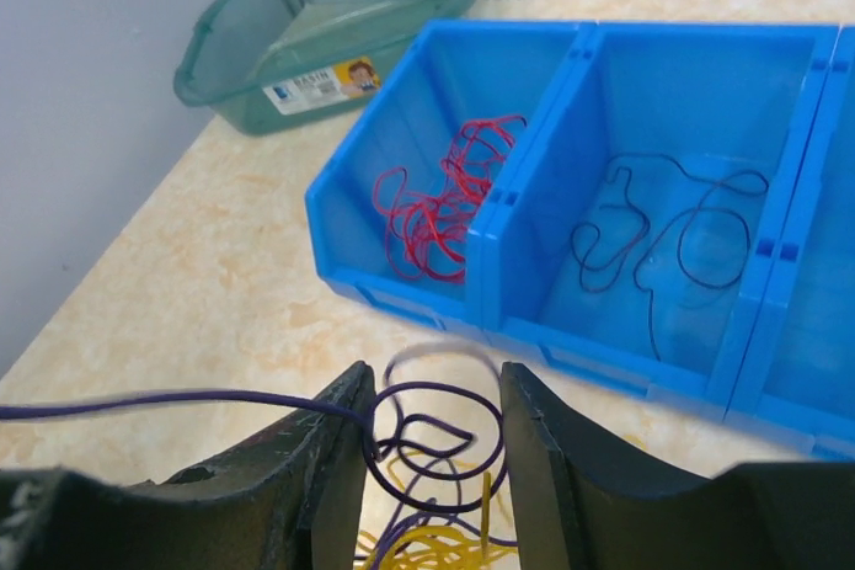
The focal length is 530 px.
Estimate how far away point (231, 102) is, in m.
0.599
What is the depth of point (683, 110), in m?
0.402
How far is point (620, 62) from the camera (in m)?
0.391
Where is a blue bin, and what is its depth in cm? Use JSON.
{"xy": [690, 97], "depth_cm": 39.1}
